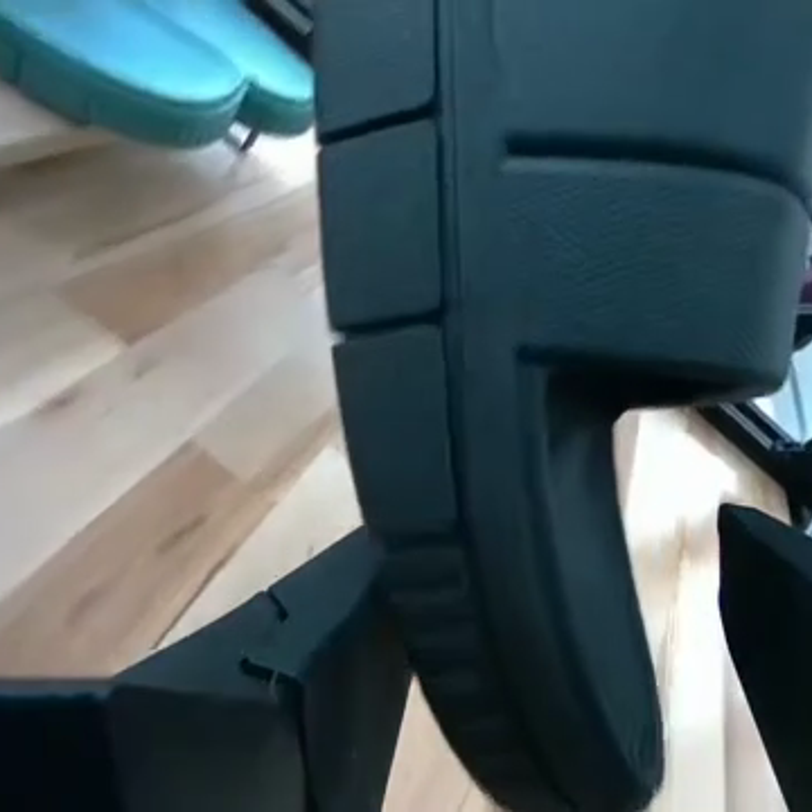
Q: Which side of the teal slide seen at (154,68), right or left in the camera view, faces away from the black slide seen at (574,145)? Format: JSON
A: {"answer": "left"}
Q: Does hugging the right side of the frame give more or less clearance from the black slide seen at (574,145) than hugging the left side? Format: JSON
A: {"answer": "less"}
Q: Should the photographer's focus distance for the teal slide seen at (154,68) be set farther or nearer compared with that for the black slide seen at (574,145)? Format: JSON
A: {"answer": "farther"}
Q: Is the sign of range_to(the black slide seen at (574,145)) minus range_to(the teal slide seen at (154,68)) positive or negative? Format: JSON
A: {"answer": "negative"}
